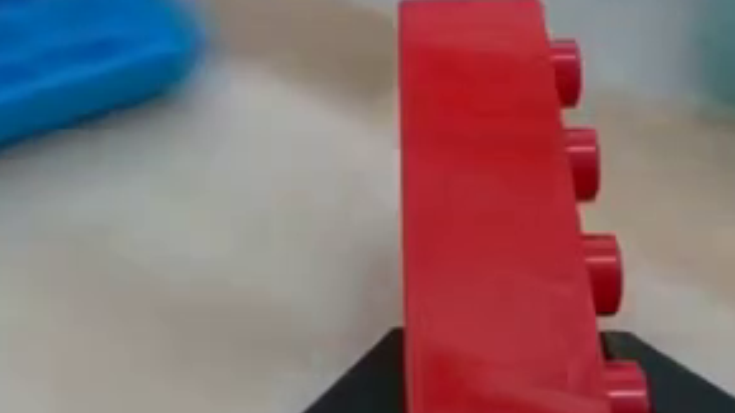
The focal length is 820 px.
<question>Looking at this photo, what's the depth of the surface at (335, 31)? (in centimetres) Digits only.</question>
<answer>17.5</answer>
<question>Looking at this photo, what's the depth of the surface at (57, 307)? (in centimetres) Digits only.</question>
<answer>13.4</answer>
<question>Looking at this photo, what's the depth of the surface at (125, 214)? (in centimetres) Digits only.</question>
<answer>14.5</answer>
<question>Looking at this photo, what's the depth of the surface at (44, 244)? (in centimetres) Digits only.</question>
<answer>14.0</answer>
<question>Looking at this photo, what's the depth of the surface at (584, 24)? (in centimetres) Digits only.</question>
<answer>16.6</answer>
